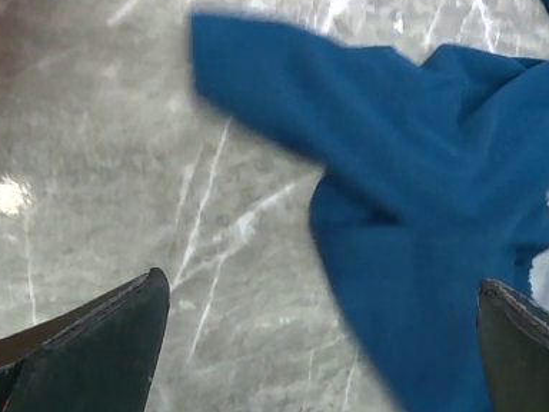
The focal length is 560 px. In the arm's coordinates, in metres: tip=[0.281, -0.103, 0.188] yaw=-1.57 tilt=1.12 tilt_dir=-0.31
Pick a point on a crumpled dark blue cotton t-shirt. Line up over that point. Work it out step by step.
Crumpled dark blue cotton t-shirt: pixel (459, 192)
Where the gripper would land: (156, 296)
Gap right in the image ≈ 0.185 m
Gap up in the image ≈ 0.072 m
Image right, in the arm's axes = (cos(yaw), sin(yaw)) = (cos(-1.57), sin(-1.57)) = (0.001, -1.000)
Image up, in the arm's axes = (-sin(yaw), cos(yaw)) = (1.000, 0.001)
Move = gap right × image right + gap up × image up = 0.185 × (0.001, -1.000) + 0.072 × (1.000, 0.001) = (0.072, -0.185) m
Target = tip + move = (0.281, -0.103) + (0.072, -0.185) = (0.353, -0.288) m
Distance to move = √(0.072² + (-0.185)²) = 0.199 m
Already lined up (within 0.02 m)? 0.199 ≥ 0.02, so no
